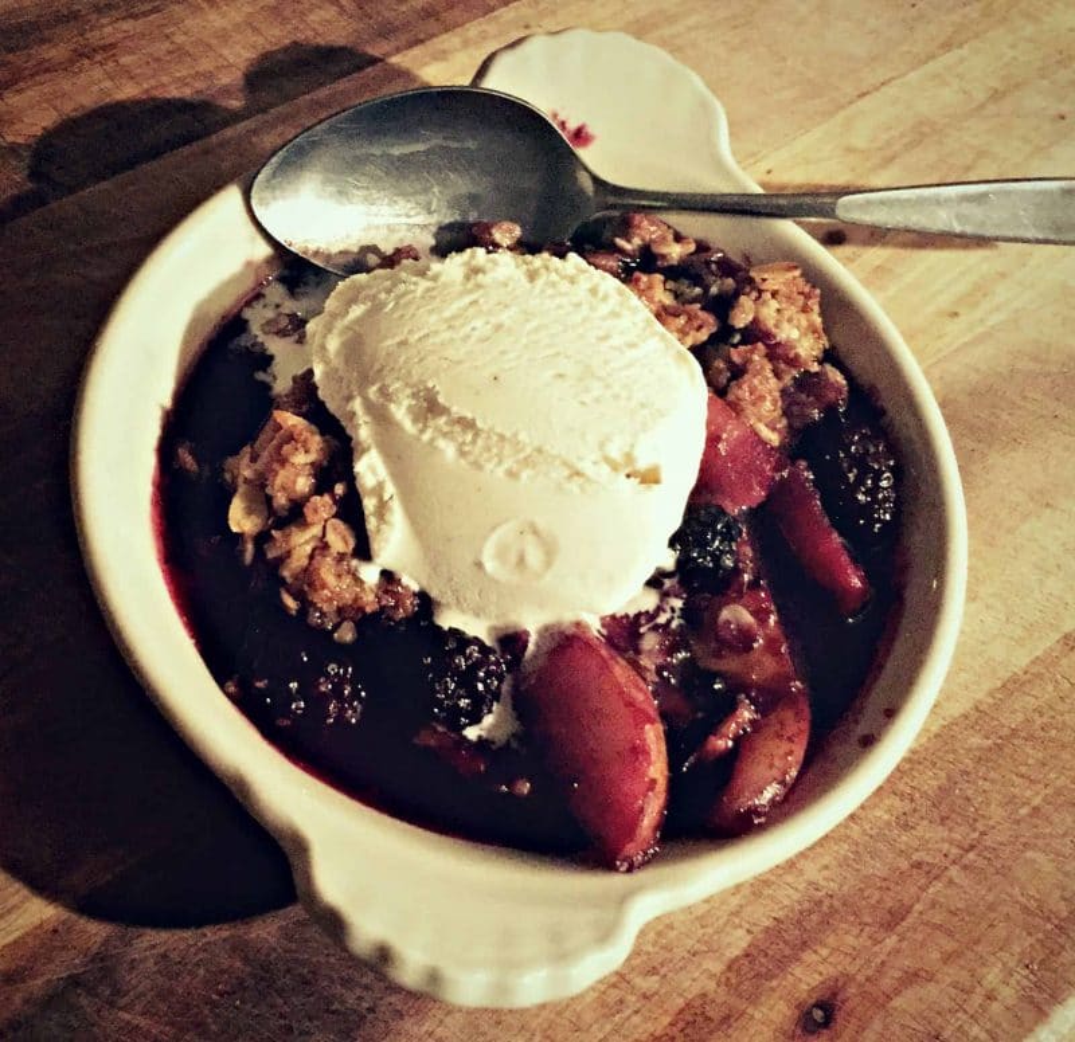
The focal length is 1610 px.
Give me the range from the camera to the spoon bowl at pixel 419,176. (Unit: cm) Answer: 31.3 cm
Between the blackberry at pixel 855,476 and the white ceramic dish at pixel 402,862, what's closest to the camera? Answer: The white ceramic dish
How far off is the spot at 336,167 from whoever took this picture (cm)? Answer: 30.6 cm
How far does the scoop of vanilla ice cream at pixel 512,433 lie from the point of view of this shot (cm)? Answer: 26.8 cm
Estimate the distance from the camera to the spot at 626,845. (Unit: cm) Answer: 25.6 cm
